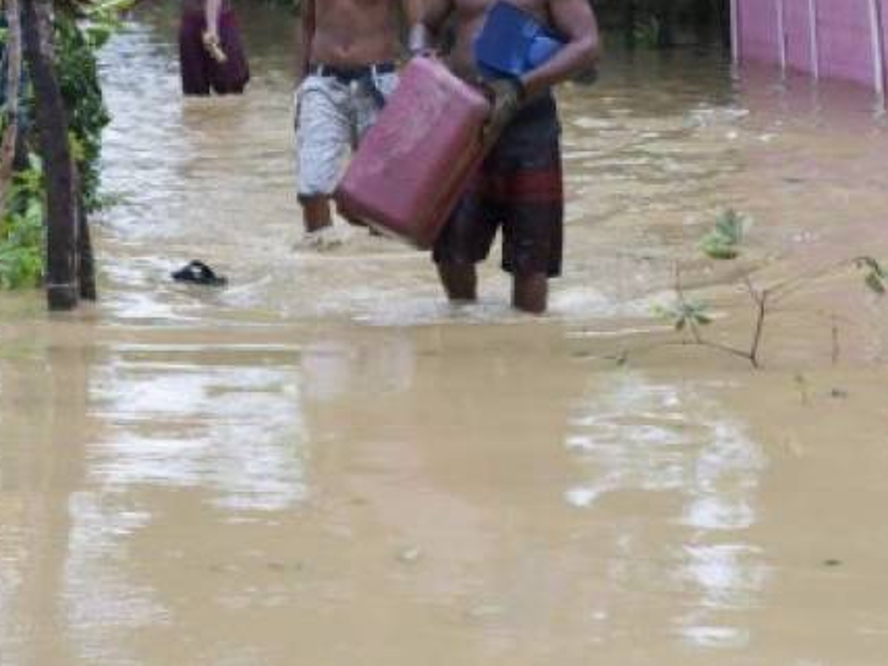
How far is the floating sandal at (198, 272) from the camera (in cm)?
1082.0
